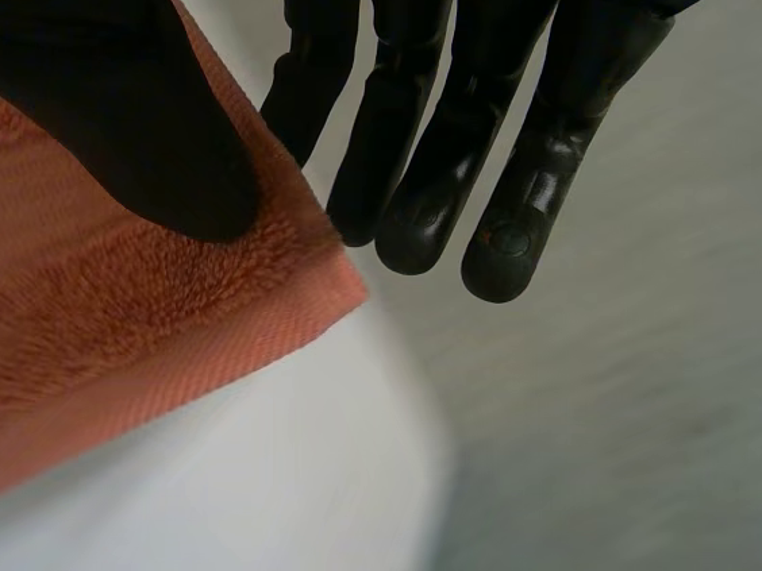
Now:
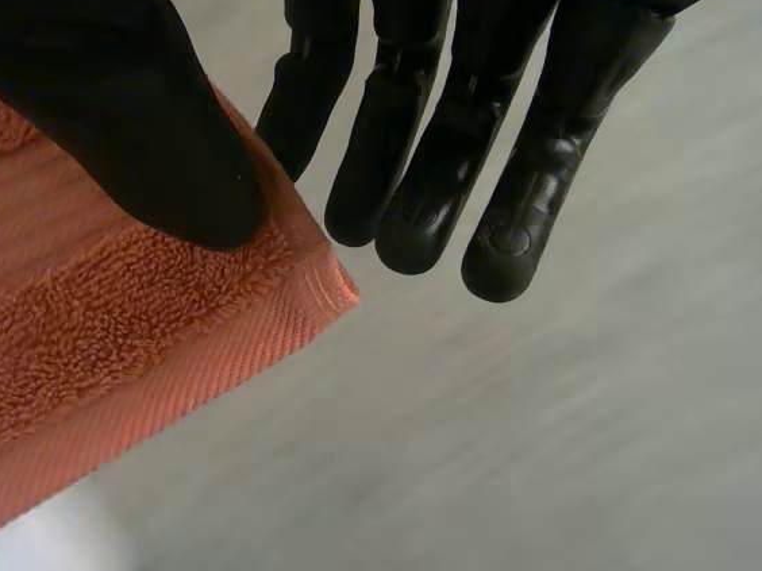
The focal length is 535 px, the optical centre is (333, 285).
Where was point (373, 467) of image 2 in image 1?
[645, 433]
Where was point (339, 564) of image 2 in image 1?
[595, 522]
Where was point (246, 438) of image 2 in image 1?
[512, 385]
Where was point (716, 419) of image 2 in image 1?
out of view
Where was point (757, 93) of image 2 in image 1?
out of view
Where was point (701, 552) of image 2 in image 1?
out of view
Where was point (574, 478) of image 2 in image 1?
out of view
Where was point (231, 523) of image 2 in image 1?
[489, 462]
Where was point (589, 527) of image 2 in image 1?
out of view
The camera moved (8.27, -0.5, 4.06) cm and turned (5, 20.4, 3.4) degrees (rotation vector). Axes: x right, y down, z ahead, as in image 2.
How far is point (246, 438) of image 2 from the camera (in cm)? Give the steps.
Match in image 1: (512, 385)
Lens distortion: small
With the camera's turn undone = (512, 385) rotated by (-5, -20.4, -3.4) degrees = (323, 423)
Disparity in x = 323 − 246 = 77 px
Pixels from centre = 323 − 333 = -10 px
Depth = (focal length × move right − pixels from centre × move ahead) ÷ disparity = (535 × 8.27 − (-10) × 4.06) ÷ 77 = (4424.45 − (-40.6)) ÷ 77 = 4465.05 ÷ 77 = 58.0 cm
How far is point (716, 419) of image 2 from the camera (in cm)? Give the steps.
Match in image 1: out of view, so can't triangulate
Estimated depth ≈ 60.5 cm
